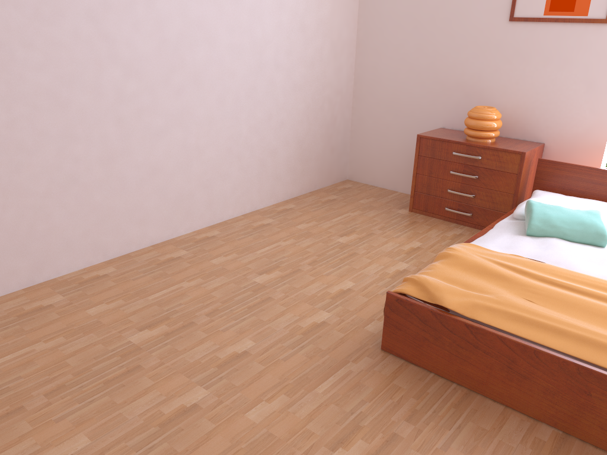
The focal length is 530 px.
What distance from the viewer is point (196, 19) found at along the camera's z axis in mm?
3248

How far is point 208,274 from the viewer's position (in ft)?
10.0

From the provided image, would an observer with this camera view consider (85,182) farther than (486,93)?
No

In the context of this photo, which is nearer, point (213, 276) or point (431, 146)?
point (213, 276)

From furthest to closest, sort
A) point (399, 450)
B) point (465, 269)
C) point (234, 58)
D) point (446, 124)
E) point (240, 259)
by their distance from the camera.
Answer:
1. point (446, 124)
2. point (234, 58)
3. point (240, 259)
4. point (465, 269)
5. point (399, 450)

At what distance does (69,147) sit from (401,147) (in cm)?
275

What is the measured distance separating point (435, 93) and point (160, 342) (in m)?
2.99

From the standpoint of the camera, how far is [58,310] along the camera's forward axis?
2.63m

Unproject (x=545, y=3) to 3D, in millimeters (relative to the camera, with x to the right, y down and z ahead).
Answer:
(1642, -1526, 3574)

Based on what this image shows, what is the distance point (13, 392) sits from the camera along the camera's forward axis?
2050 millimetres

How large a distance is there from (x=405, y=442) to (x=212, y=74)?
2562 mm

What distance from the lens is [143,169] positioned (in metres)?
3.23

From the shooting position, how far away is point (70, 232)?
2959mm

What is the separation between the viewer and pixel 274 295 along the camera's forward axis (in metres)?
2.85

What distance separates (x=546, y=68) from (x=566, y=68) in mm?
131

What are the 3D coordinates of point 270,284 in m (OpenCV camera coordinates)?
(-0.19, 0.32, 2.97)

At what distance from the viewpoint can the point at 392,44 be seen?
4.37 m

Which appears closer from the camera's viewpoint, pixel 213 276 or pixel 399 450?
pixel 399 450

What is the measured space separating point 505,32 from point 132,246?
9.81ft

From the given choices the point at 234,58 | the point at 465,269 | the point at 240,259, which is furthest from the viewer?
the point at 234,58

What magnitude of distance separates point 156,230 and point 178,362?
1351 mm

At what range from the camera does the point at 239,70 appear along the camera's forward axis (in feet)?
11.9

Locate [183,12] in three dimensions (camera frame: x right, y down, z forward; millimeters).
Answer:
(-722, -1293, 3163)
